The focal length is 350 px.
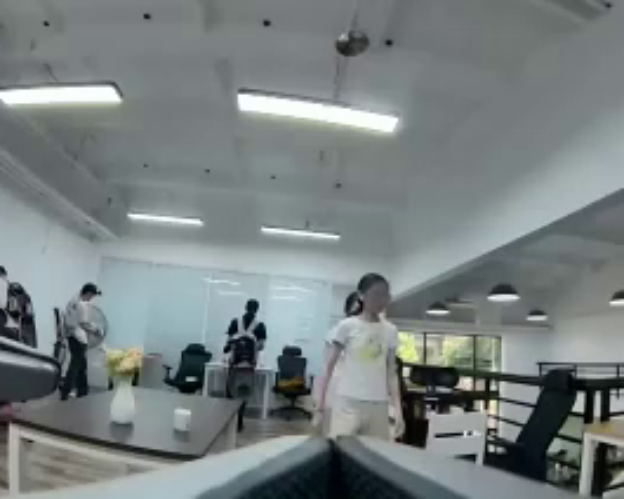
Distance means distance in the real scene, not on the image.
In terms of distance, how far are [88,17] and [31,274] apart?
3912 mm

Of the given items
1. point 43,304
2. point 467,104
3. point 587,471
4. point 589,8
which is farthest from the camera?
point 43,304

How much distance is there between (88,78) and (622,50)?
4.969 meters

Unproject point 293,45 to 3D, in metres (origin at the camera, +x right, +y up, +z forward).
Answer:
(-0.190, 1.888, 3.049)

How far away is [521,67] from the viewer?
280.3 cm

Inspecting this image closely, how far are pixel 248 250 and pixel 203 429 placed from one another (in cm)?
513.7

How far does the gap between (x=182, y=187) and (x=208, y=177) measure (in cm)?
56.6

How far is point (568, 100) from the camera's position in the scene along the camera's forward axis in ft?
7.327

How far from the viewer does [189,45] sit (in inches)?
122.17

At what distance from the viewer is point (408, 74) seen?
3.204 m

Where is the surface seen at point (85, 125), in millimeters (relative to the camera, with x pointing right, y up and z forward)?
(-3202, 1754, 4471)

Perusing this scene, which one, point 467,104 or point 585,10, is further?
point 467,104

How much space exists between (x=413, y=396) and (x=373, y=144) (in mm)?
3301

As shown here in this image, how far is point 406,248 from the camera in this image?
6012mm

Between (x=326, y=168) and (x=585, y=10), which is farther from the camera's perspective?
(x=326, y=168)

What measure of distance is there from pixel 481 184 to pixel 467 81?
3.663ft

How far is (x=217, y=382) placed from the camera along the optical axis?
215.46 inches

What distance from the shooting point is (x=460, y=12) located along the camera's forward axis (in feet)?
7.883

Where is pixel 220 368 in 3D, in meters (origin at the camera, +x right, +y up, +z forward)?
(-1.486, -1.897, 5.448)

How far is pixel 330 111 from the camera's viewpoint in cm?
255.2

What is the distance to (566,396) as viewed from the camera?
6.146 feet

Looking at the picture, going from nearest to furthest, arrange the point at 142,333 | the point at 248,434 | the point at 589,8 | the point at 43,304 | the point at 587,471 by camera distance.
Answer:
the point at 587,471 < the point at 589,8 < the point at 248,434 < the point at 43,304 < the point at 142,333

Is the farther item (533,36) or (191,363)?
(191,363)
